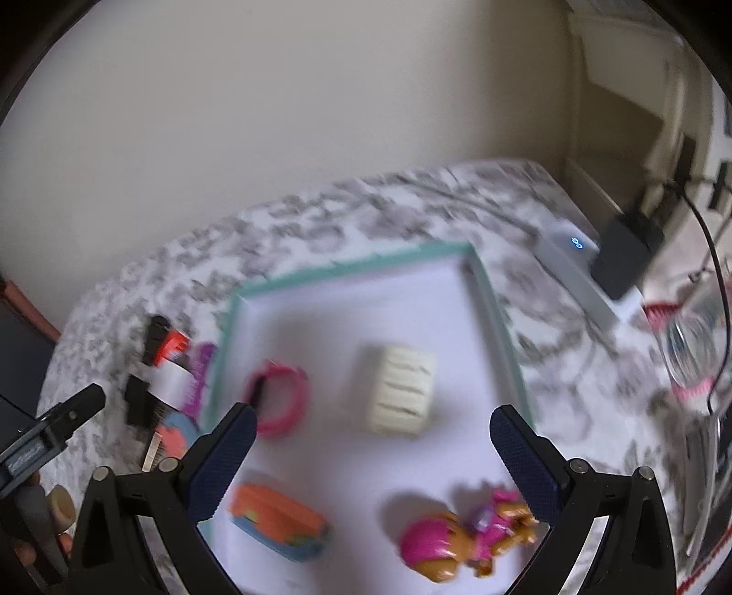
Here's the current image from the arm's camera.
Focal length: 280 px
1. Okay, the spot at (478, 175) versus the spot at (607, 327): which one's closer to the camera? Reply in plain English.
Between the spot at (478, 175) and the spot at (607, 327), the one more in the foreground is the spot at (607, 327).
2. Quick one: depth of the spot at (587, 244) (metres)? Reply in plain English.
The distance from the camera to the spot at (587, 244) comes out to 0.197 m.
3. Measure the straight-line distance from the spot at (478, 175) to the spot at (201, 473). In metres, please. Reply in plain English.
Going straight from the spot at (478, 175) to the spot at (201, 473) covers 0.415 m.
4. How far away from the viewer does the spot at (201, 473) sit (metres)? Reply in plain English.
From where the picture was taken, the spot at (201, 473) is about 0.061 m away.
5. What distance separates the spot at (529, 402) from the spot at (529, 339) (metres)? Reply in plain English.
The 3D distance between the spot at (529, 402) and the spot at (529, 339) comes to 0.069 m.
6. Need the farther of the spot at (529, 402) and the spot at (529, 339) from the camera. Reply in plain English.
Out of the spot at (529, 402) and the spot at (529, 339), the one further from the camera is the spot at (529, 339).
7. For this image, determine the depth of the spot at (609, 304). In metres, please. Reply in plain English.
The spot at (609, 304) is at a depth of 0.166 m.
